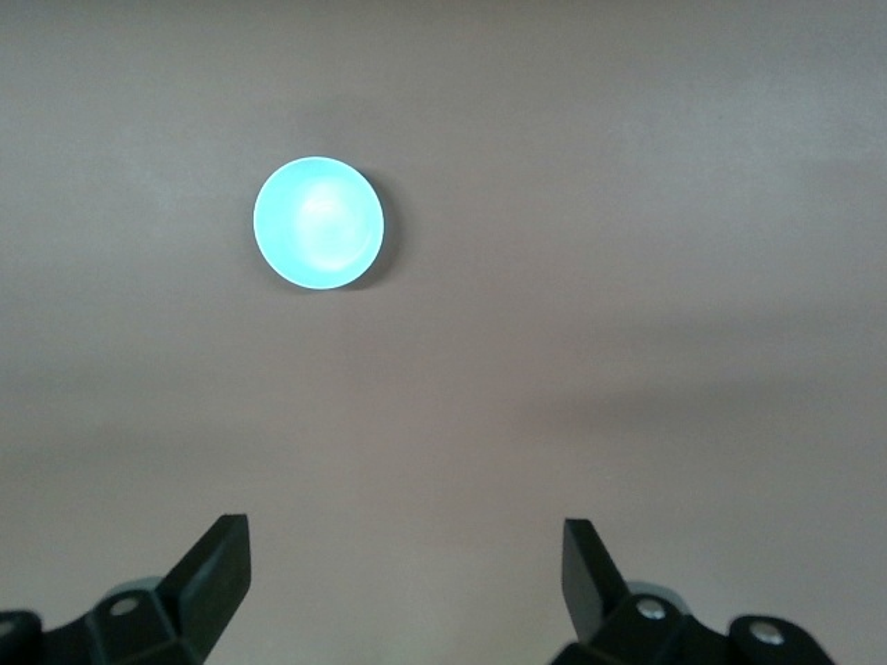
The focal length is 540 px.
Operator: Distance from the jaw tips to the blue bowl @ [319, 227] along the approach axis? A rough figure will do. Reply in plain English.
Robot: 389 mm ahead.
Operator: What is the two-direction offset between the gripper axis and the blue bowl @ [319, 227]? A rough figure will do. Reply in plain English.
Robot: Shift it 113 mm left and 122 mm up.
